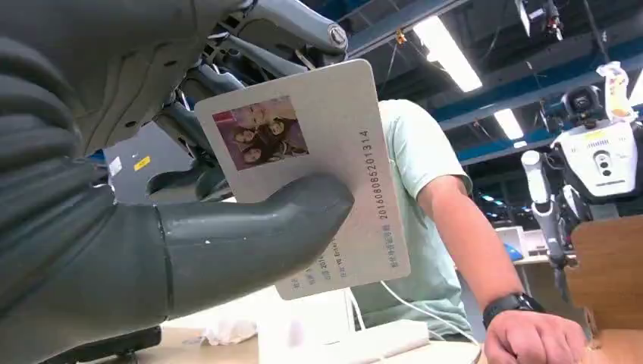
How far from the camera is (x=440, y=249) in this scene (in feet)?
2.48

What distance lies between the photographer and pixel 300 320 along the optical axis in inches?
19.36

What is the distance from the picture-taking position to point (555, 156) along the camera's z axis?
1.82 meters

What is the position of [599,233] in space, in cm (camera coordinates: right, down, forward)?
(15.5, 2.7, 18.5)

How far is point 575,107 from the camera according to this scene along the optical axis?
2.00 meters

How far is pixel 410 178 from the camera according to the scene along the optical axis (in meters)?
0.66

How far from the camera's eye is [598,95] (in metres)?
1.94

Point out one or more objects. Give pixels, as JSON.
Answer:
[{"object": "card", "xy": [318, 164]}]

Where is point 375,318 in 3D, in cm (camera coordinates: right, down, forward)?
(10.2, 29.1, 72.6)

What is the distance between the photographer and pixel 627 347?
0.540 feet

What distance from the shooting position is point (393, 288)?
2.388 ft
